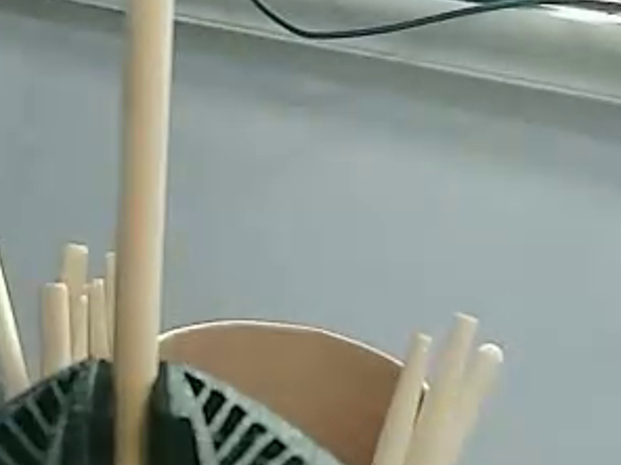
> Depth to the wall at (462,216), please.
0.505 m
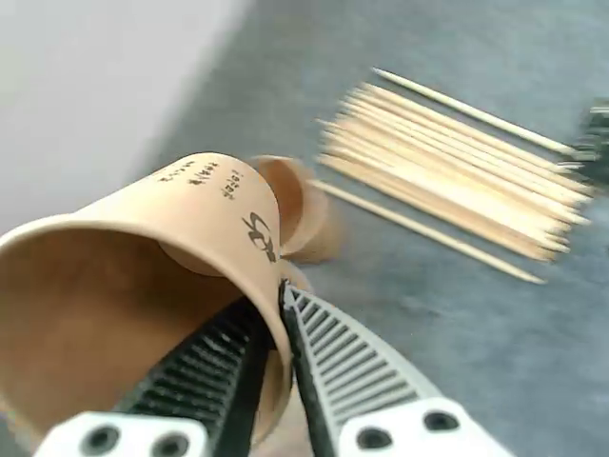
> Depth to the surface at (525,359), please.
0.295 m
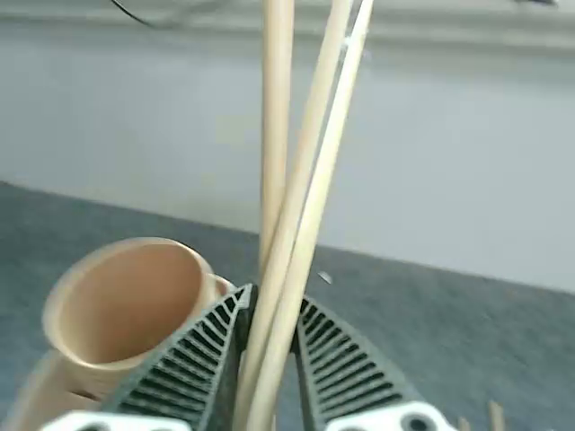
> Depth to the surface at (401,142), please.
0.401 m
